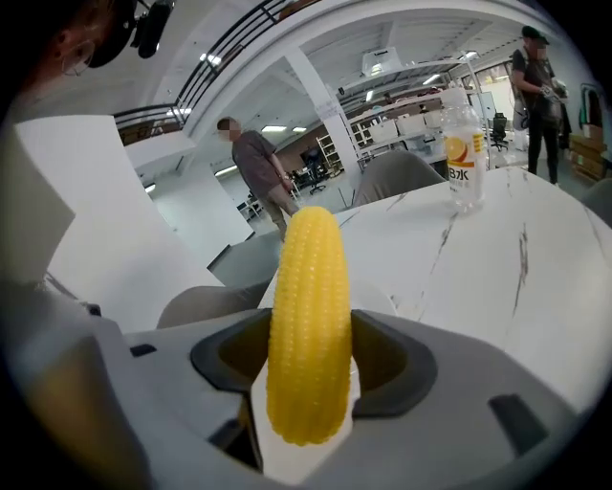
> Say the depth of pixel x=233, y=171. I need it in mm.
4628 mm.
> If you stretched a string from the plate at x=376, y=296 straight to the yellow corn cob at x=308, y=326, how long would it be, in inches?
4.5 in.
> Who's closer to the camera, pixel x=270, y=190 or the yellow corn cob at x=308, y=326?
The yellow corn cob at x=308, y=326.
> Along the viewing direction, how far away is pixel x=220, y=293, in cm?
43.9 cm.
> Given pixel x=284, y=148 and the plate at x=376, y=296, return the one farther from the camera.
Pixel x=284, y=148.
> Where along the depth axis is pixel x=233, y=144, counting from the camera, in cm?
119.1 cm.
